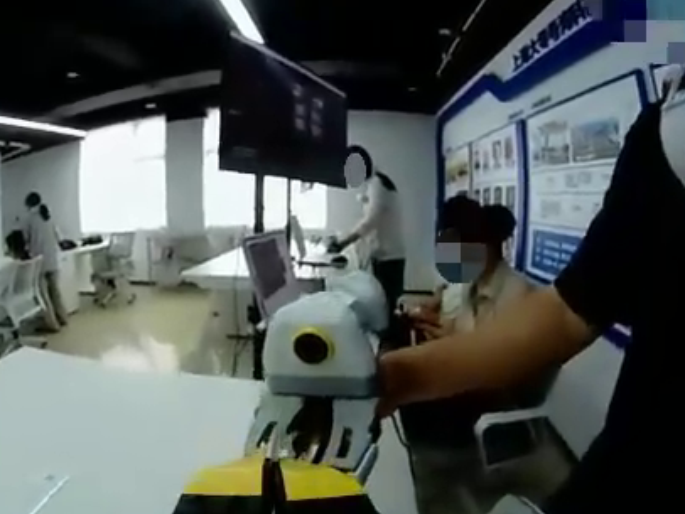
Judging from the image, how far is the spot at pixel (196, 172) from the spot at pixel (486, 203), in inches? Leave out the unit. 153.7
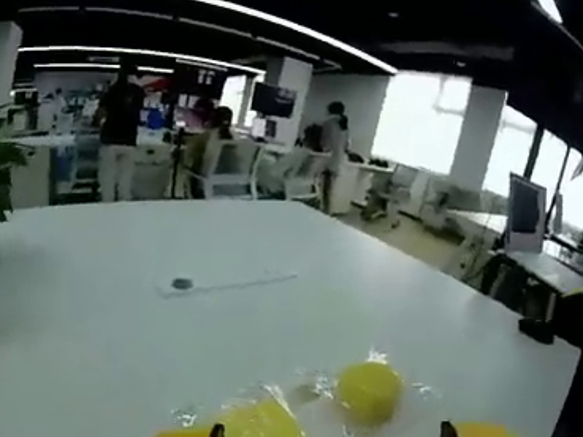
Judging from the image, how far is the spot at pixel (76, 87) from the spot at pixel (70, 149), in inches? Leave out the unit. 136.4
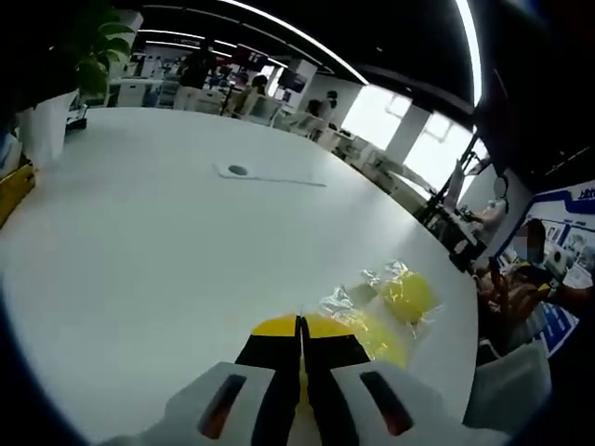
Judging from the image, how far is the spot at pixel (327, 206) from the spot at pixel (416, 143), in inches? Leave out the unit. 198.8
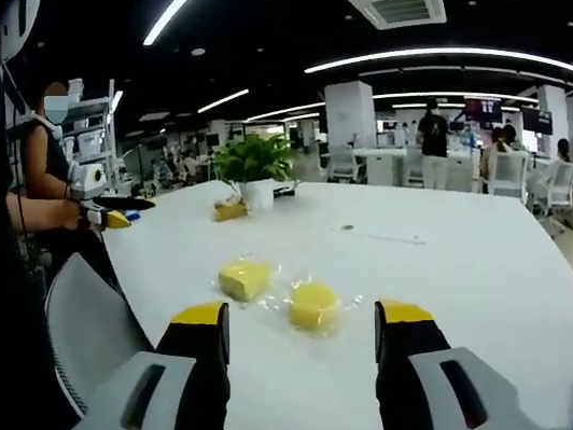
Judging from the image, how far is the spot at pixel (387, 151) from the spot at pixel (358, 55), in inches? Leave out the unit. 75.4
